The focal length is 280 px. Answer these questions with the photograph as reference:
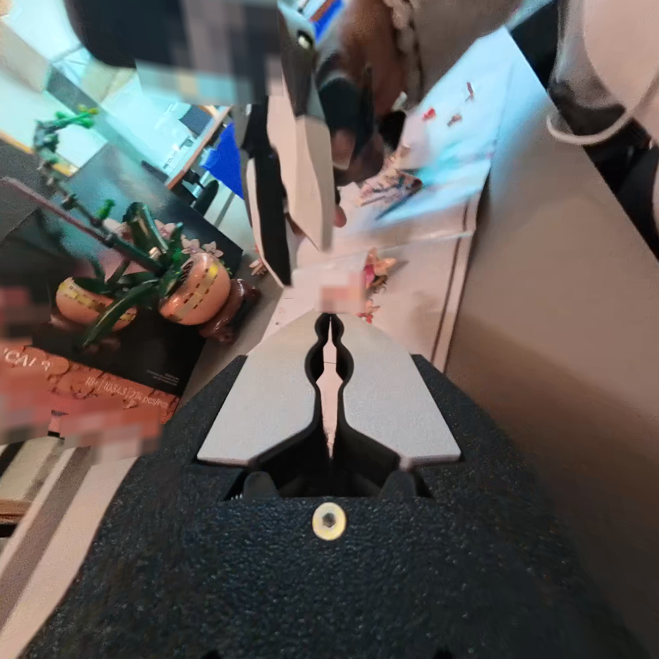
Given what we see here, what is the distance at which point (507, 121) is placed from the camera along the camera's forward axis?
0.675ft

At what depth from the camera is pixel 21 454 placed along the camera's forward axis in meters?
2.546

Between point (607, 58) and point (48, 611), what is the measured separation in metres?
0.543

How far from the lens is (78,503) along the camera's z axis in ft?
1.123

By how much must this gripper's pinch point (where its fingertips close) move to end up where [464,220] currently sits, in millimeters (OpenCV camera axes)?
(88, -63, 37)

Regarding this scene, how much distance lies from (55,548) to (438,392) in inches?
18.87

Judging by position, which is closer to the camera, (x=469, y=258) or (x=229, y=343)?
(x=469, y=258)

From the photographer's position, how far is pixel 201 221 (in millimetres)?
385

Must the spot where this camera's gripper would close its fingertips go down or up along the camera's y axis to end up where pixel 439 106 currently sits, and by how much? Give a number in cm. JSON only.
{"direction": "up", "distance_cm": 21.6}

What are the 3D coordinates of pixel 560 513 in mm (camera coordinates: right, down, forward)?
(78, 62, 94)

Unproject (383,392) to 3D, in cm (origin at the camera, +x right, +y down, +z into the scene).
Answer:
(1.6, 1.8, 8.1)

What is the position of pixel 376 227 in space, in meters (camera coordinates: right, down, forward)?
(0.040, -0.087, 0.235)

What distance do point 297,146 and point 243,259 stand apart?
1.074 feet

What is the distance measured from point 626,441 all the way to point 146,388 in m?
0.355

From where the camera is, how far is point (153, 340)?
1.004 feet

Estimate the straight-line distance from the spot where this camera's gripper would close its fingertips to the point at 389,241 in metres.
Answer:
0.108

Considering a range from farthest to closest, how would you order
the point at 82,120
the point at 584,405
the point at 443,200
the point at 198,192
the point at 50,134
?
1. the point at 198,192
2. the point at 82,120
3. the point at 50,134
4. the point at 443,200
5. the point at 584,405

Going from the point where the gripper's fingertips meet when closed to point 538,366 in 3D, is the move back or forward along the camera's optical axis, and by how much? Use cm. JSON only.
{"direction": "back", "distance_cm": 2.6}

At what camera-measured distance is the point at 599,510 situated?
0.089 m

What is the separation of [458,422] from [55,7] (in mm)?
6362

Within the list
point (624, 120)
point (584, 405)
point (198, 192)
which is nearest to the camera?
point (584, 405)

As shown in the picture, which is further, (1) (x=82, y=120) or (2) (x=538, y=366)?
(1) (x=82, y=120)

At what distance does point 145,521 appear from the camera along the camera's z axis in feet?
0.176

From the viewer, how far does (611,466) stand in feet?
0.301

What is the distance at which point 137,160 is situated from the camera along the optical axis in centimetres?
424.7

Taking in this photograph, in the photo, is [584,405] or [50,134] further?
[50,134]

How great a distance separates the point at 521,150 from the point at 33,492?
11.185ft
